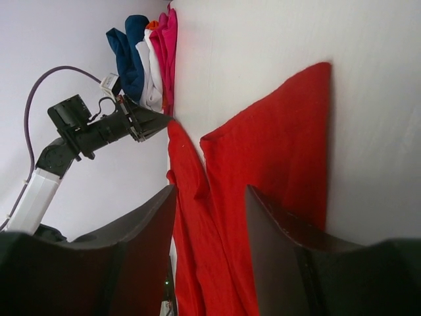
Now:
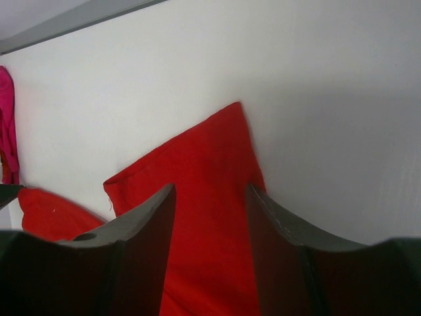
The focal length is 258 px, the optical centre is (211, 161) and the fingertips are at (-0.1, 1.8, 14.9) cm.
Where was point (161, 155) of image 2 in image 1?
[243, 121]
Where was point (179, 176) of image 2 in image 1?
[253, 149]
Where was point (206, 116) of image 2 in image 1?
[284, 79]
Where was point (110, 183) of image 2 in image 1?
[206, 139]
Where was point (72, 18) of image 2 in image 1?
out of view
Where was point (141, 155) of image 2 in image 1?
[231, 116]
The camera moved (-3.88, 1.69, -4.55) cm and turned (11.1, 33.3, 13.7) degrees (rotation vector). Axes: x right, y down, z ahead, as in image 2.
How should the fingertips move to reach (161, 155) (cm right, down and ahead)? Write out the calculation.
Match in image 1: (243, 121)
Lens distortion: small
With the camera's turn undone = (243, 121) rotated by (-11.1, -33.3, -13.7) degrees = (80, 183)
Disparity in x = 80 - 161 = -81 px
Pixels from centre = 80 - 211 = -131 px
Depth = (focal length · move right - pixels from centre · move ahead) / disparity = (258 · (-3.88) - (-131) · (-4.55)) / (-81) = (-1001.04 - 596.05) / (-81) = -1597.09 / (-81) = 19.7 cm
Right of the camera = (x - centre x) · depth / focal length = (161 - 211) · 19.7 / 258 = -3.8 cm
Down from the camera = (y - centre y) · depth / focal length = (155 - 161) · 19.7 / 258 = -0.5 cm
Offset = (right, down, depth) - fingertips = (-3.8, -0.5, 19.7) - (-0.1, 1.8, 14.9) = (-3.7, -2.3, 4.8) cm
Would closing now pinch that exact spot? no
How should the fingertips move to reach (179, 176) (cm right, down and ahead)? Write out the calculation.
Match in image 1: (253, 149)
Lens distortion: small
With the camera's turn undone = (253, 149) rotated by (-11.1, -33.3, -13.7) degrees = (99, 210)
Disparity in x = 99 - 179 = -80 px
Pixels from centre = 99 - 211 = -112 px
Depth = (focal length · move right - pixels from centre · move ahead) / disparity = (258 · (-3.88) - (-112) · (-4.55)) / (-80) = (-1001.04 - 509.6) / (-80) = -1510.64 / (-80) = 18.9 cm
Right of the camera = (x - centre x) · depth / focal length = (179 - 211) · 18.9 / 258 = -2.3 cm
Down from the camera = (y - centre y) · depth / focal length = (176 - 161) · 18.9 / 258 = 1.1 cm
Offset = (right, down, depth) - fingertips = (-2.3, 1.1, 18.9) - (-0.1, 1.8, 14.9) = (-2.2, -0.7, 4.0) cm
Would closing now pinch that exact spot? no
